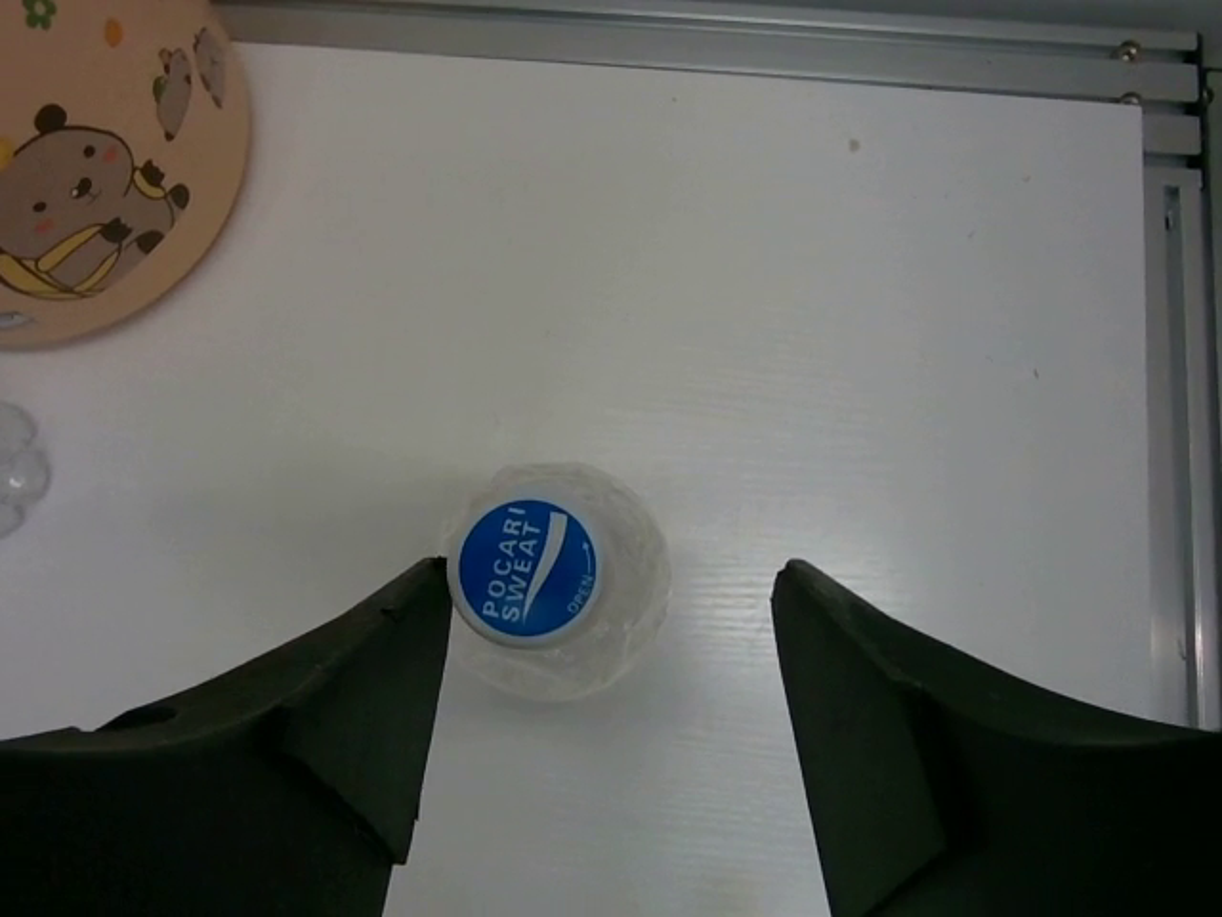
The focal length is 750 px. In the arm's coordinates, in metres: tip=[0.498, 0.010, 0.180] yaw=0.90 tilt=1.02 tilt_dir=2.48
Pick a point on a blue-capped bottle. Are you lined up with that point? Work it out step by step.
Blue-capped bottle: at (558, 564)
Spot straight below the gripper: (610, 577)
Error right in the image ≈ -0.009 m
Error up in the image ≈ 0.002 m
Image right, in the arm's axes = (cos(yaw), sin(yaw)) = (cos(0.90), sin(0.90)) = (0.622, 0.783)
Image up, in the arm's axes = (-sin(yaw), cos(yaw)) = (-0.783, 0.622)
Move = error right * image right + error up * image up = -0.009 * (0.622, 0.783) + 0.002 * (-0.783, 0.622) = (-0.007, -0.006) m
New position = tip + move = (0.498, 0.010) + (-0.007, -0.006) = (0.491, 0.004) m
Distance to move = sqrt((-0.007)^2 + (-0.006)^2) = 0.009 m
Lined up (within 0.02 m)? 0.009 < 0.02, so yes
